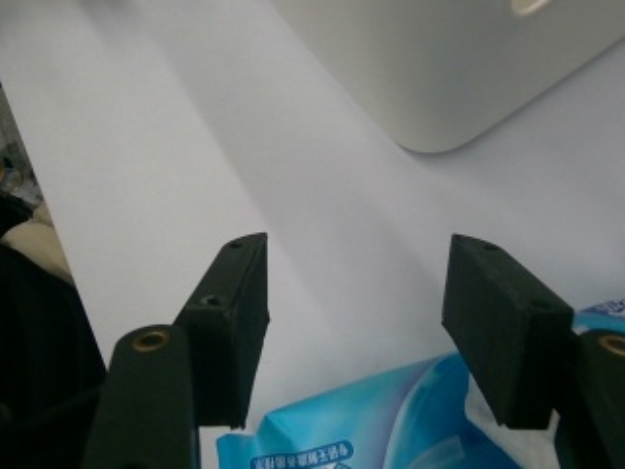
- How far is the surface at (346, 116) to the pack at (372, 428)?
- about 185 millimeters
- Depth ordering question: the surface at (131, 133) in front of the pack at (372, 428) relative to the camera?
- no
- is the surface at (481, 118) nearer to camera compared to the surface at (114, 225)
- yes
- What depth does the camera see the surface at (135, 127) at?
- about 320 millimeters
